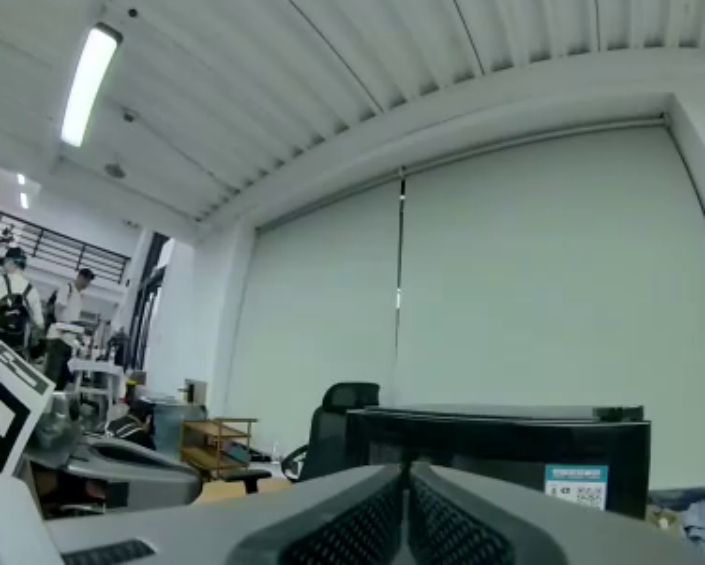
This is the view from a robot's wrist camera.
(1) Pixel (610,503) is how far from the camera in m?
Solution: 0.15 meters
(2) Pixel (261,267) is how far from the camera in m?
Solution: 2.81 meters
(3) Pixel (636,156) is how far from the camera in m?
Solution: 1.03 meters
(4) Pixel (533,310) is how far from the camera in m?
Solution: 1.18 meters
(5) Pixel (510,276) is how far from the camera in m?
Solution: 1.30 meters
